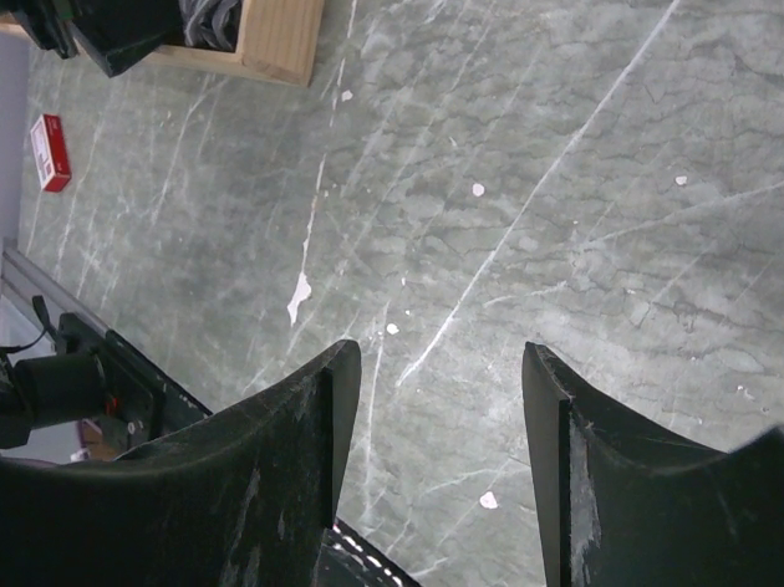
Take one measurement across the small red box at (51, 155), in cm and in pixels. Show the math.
Real size ≈ 7.8 cm
Opposite edges: (43, 114), (58, 191)
Size in pixels = sqrt((58 - 43)^2 + (191 - 114)^2) = 78 px
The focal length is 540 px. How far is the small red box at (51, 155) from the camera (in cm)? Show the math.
Depth = focal length * real size / size in pixels = 540 * 7.8 / 78 = 54.0 cm
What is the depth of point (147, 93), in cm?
45.5
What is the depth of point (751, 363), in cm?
20.8
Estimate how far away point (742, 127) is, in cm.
20.6
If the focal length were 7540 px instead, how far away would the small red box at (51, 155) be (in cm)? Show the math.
Depth = focal length * real size / size in pixels = 7540 * 7.8 / 78 = 754.0 cm
